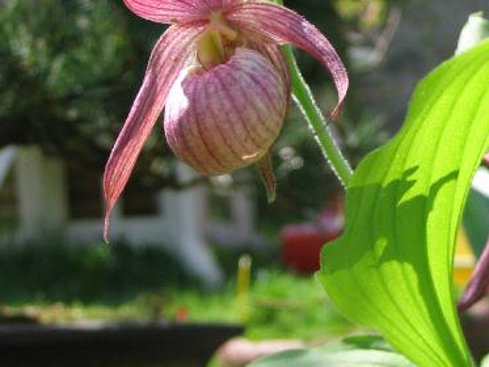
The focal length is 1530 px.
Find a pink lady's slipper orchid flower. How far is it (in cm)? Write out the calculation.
Position in the image: (211, 74)
Endpoints: (106, 231), (253, 0)
Size in the image = √((253 − 106)² + (231 − 0)²) = 274 px
True size ≈ 8.9 cm
Distance from the camera = focal length × true size ÷ size in the image = 1530 × 8.9 ÷ 274 = 49.7 cm
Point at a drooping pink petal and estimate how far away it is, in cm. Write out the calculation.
Position in the image: (146, 109)
Endpoints: (104, 237), (182, 25)
Size in the image = √((182 − 104)² + (237 − 25)²) = 226 px
True size ≈ 7.6 cm
Distance from the camera = focal length × true size ÷ size in the image = 1530 × 7.6 ÷ 226 = 51.5 cm
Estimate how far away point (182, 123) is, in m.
0.49
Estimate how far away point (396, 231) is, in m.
0.51
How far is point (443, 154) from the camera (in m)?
0.49
